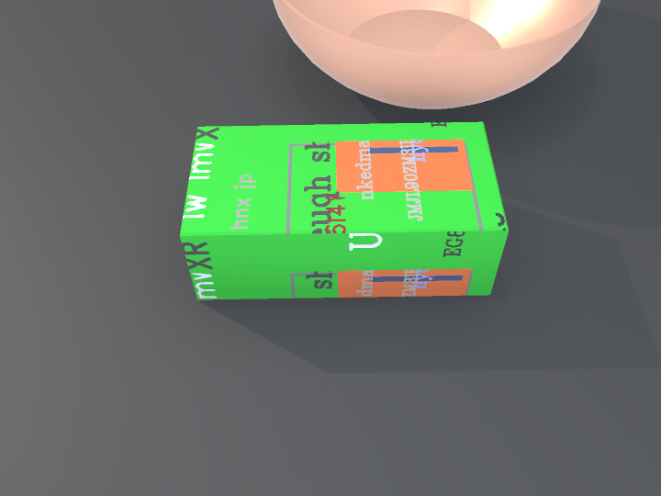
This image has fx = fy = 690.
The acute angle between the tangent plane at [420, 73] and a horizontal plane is 80 degrees.
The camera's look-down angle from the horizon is 51 degrees.
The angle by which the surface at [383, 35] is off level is 0 degrees.
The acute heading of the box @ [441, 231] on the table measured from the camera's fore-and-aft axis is 90 degrees.
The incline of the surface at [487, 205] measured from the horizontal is 0 degrees.
